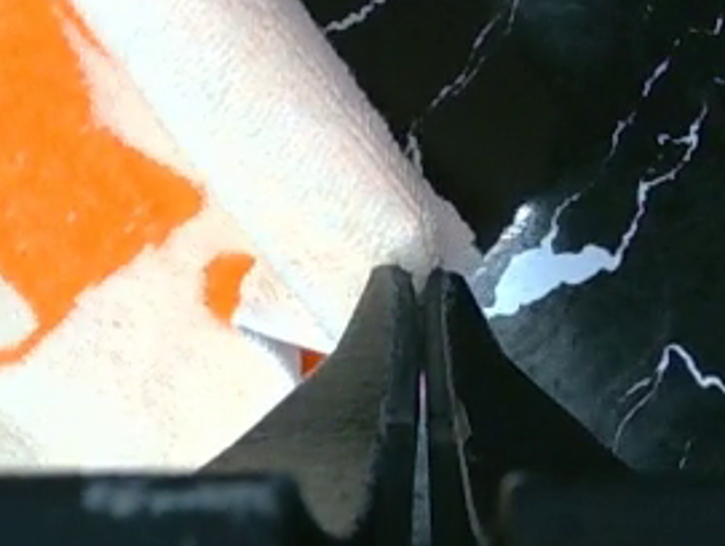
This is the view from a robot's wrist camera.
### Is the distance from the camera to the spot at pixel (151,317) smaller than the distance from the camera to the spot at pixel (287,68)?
Nope.

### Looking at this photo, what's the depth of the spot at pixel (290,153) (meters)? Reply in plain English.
About 0.148 m from the camera.

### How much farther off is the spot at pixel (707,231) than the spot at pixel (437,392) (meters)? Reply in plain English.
The spot at pixel (707,231) is 0.108 m farther back.

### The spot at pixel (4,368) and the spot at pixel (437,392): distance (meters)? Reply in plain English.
About 0.183 m, straight-line.

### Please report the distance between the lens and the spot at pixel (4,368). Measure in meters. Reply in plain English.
That's 0.262 m.

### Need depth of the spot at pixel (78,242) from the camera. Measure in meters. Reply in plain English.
It's 0.246 m away.

